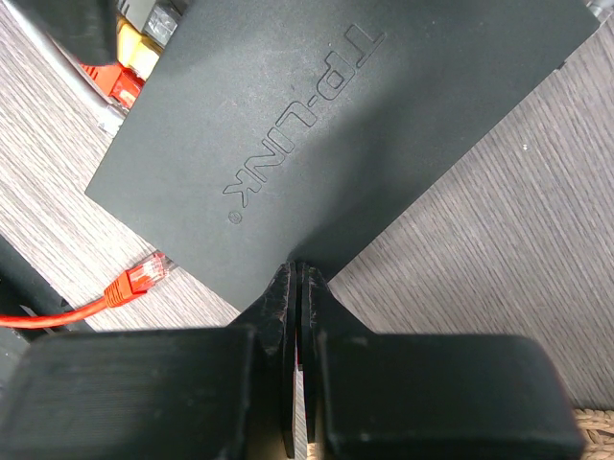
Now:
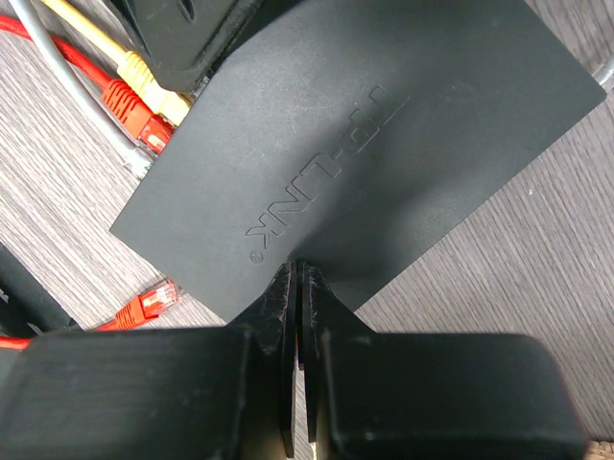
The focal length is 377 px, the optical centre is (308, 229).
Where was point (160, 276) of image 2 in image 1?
[148, 250]
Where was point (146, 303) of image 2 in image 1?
[133, 277]
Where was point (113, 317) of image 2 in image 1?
[102, 294]
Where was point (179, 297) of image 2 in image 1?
[167, 271]
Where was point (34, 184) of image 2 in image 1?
[15, 158]
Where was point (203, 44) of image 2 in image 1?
out of view
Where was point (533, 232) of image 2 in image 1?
[529, 190]
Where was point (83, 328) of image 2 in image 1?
[74, 307]
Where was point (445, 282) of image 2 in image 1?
[439, 246]
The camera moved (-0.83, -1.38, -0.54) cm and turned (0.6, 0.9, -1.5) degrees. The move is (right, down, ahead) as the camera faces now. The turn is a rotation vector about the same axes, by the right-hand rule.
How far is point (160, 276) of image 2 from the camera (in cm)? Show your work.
Same point in image 1: (148, 250)
Lens distortion: small
Corrected for the turn = (148, 250) rotated by (-0.6, -0.9, 1.5) degrees = (140, 250)
Disparity in y = 250 - 276 = -26 px
Pixels from centre = 250 - 229 = 21 px
Depth = (focal length · move down - pixels from centre · move ahead) / disparity = (377 · (-1.38) - 21 · (-0.54)) / (-26) = (-520.26 - (-11.34)) / (-26) = -508.92 / (-26) = 19.6 cm
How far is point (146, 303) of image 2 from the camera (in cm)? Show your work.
Same point in image 1: (133, 277)
Lens distortion: small
Corrected for the turn = (133, 277) rotated by (-0.6, -0.9, 1.5) degrees = (124, 277)
Disparity in y = 277 - 303 = -26 px
Pixels from centre = 277 - 229 = 48 px
Depth = (focal length · move down - pixels from centre · move ahead) / disparity = (377 · (-1.38) - 48 · (-0.54)) / (-26) = (-520.26 - (-25.92)) / (-26) = -494.34 / (-26) = 19.0 cm
